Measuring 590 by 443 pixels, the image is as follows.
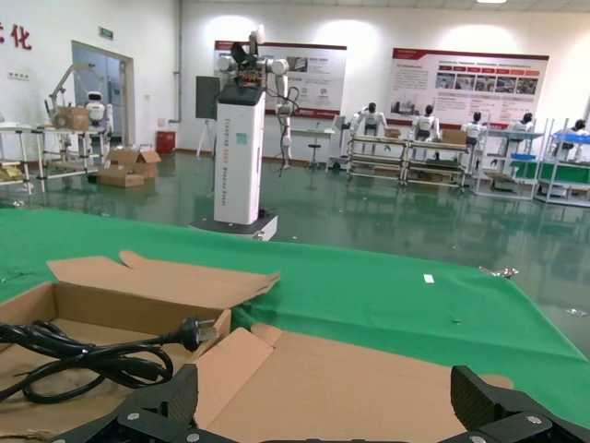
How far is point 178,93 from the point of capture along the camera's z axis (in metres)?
6.881

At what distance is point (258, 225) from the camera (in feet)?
8.842

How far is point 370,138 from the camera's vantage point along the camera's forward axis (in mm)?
5940

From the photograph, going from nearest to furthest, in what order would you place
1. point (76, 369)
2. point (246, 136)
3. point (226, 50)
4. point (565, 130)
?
1. point (76, 369)
2. point (246, 136)
3. point (565, 130)
4. point (226, 50)

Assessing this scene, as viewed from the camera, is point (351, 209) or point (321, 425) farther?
point (351, 209)

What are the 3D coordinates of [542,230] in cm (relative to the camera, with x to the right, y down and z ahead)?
(283.0, 7.6, 412.1)

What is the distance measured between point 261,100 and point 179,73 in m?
5.114

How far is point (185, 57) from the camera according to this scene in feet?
21.719

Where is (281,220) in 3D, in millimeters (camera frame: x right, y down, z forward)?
(-161, -37, 3805)

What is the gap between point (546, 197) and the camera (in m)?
5.456

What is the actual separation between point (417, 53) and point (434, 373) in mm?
6641

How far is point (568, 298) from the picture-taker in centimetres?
254.5

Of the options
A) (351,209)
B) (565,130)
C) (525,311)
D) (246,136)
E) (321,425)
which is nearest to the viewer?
(321,425)

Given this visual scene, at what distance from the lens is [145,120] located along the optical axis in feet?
21.031

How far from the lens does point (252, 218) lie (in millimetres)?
2710

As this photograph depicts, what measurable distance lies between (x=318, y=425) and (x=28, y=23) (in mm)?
6023

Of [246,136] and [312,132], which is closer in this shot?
[246,136]

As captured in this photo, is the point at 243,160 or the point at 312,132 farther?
the point at 312,132

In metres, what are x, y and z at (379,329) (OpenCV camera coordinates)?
(0.119, 0.153, 0.520)

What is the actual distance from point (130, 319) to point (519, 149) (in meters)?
6.661

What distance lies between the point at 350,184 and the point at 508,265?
2.950m

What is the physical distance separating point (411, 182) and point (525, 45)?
2847 millimetres

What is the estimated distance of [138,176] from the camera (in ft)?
15.906
